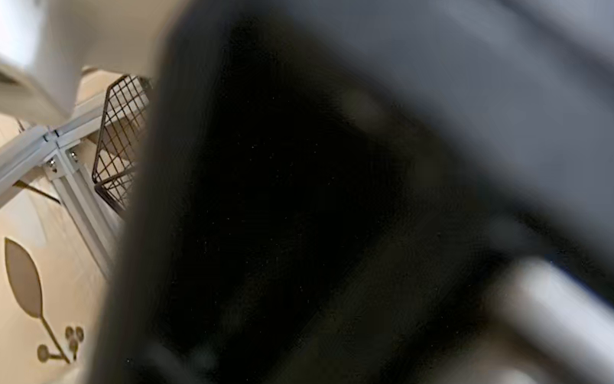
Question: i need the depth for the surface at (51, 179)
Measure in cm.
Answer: ~54.4 centimeters

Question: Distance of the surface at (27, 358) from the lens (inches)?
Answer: ~17.3 inches

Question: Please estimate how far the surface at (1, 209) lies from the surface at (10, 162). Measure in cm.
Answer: ~4.7 centimeters

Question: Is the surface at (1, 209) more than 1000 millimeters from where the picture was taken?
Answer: no

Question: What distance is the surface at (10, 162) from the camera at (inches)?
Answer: ~18.6 inches

